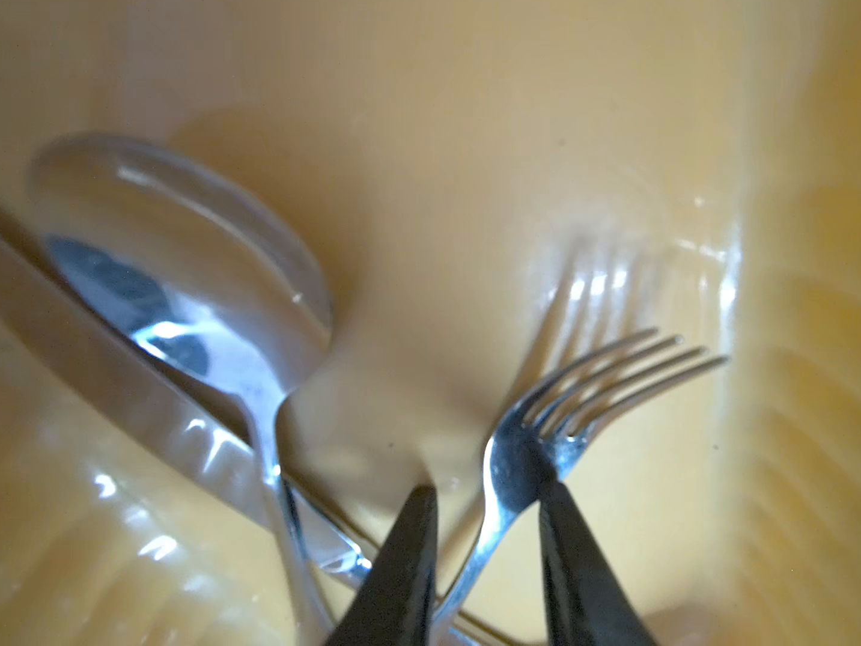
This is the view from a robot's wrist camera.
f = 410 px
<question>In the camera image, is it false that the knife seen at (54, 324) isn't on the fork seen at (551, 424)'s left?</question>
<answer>Yes</answer>
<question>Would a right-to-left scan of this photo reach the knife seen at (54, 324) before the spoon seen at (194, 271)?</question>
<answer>No</answer>
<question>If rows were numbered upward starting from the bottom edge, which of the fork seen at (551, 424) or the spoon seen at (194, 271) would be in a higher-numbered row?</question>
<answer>The spoon</answer>
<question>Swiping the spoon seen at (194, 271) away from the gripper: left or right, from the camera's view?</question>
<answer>Left</answer>
